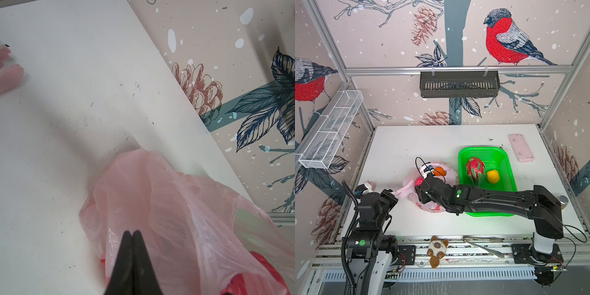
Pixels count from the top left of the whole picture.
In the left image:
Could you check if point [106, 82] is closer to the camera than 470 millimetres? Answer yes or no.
yes
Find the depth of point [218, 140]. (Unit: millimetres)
746 millimetres
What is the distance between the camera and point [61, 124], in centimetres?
25.5 centimetres
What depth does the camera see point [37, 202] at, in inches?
8.1 inches
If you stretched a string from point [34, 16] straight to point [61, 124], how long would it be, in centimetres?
18.6 centimetres
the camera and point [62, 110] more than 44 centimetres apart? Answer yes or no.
no
